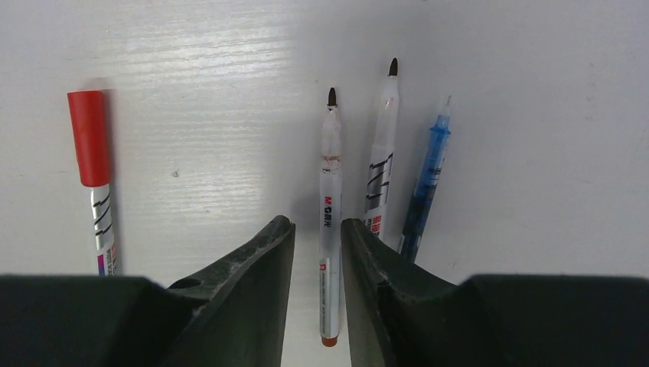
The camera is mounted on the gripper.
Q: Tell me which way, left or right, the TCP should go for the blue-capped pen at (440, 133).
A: From what I can see, right.
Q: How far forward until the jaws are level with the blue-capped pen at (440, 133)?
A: Close to 2.5 cm.
